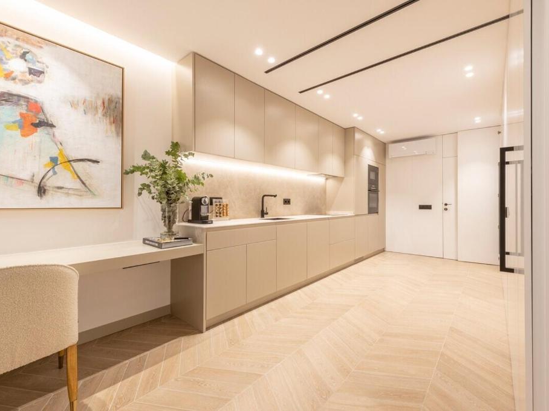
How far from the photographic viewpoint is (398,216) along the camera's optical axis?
605 cm

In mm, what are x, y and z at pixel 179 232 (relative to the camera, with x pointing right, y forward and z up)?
(-973, 2737, -281)

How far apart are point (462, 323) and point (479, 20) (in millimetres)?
2726

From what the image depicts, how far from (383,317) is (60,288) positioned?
106 inches

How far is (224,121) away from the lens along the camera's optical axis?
9.49ft

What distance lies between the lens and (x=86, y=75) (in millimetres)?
2314

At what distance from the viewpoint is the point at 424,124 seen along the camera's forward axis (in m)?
4.74

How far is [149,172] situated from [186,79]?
1.08 metres

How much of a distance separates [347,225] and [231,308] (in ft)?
8.84

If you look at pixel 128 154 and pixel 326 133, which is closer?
pixel 128 154

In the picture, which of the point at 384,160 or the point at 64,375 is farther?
the point at 384,160

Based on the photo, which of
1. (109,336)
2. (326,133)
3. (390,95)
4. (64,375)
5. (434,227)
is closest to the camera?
(64,375)

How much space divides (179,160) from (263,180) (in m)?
1.51

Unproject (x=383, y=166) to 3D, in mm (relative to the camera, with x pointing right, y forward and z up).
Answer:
(2603, 6081, 937)

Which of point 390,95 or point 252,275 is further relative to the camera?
point 390,95

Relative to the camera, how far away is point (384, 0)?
1.88m

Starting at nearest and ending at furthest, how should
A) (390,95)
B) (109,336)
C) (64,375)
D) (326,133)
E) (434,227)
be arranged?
(64,375), (109,336), (390,95), (326,133), (434,227)

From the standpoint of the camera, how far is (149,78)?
109 inches

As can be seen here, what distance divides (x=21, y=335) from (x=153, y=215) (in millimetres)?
1549

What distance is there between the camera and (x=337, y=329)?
2424 mm

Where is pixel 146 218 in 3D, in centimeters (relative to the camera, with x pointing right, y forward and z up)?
(-129, 272, -14)

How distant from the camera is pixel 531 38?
2.83 ft

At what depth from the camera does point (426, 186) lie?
222 inches
